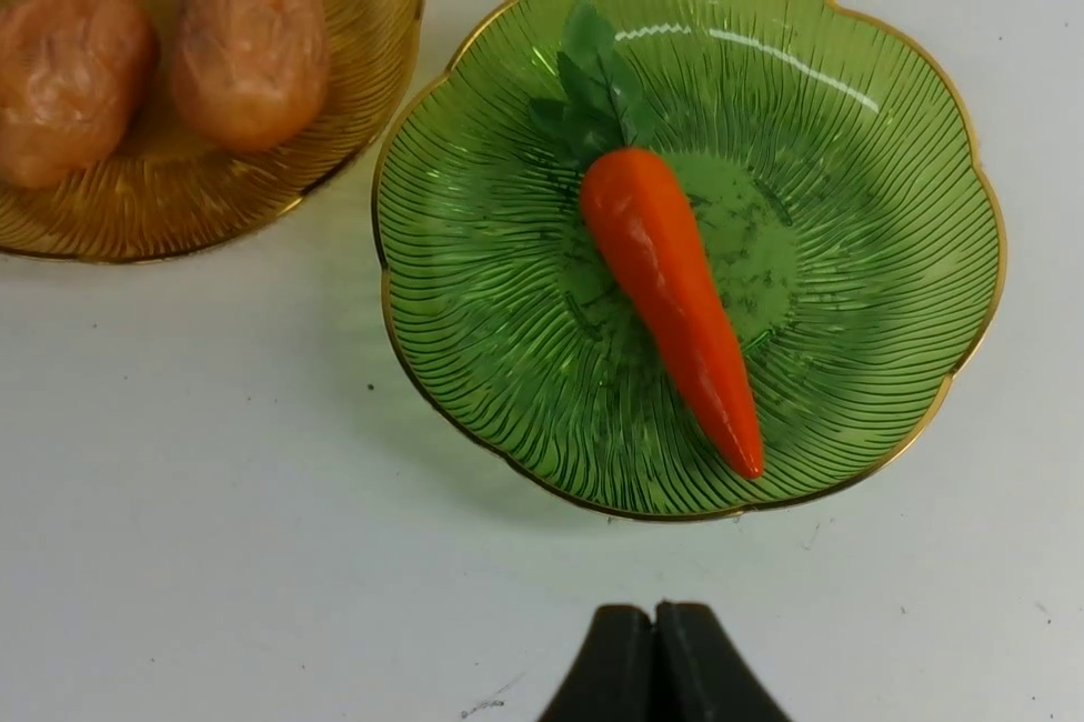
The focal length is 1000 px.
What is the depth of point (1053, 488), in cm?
40.8
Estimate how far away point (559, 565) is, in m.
0.392
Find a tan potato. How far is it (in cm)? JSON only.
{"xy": [57, 64], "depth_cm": 36.8}
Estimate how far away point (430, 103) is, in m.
0.403
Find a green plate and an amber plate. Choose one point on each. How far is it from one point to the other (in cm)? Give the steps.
Green plate: pixel (812, 137), depth ≈ 41.9 cm
Amber plate: pixel (176, 196), depth ≈ 40.4 cm
Difference across the image ≈ 25.9 cm
Depth difference = 41.9 - 40.4 = 1.5 cm
Total distance = √(difference across the image² + depth difference²) = √(25.9² + 1.5²) = 25.9 cm
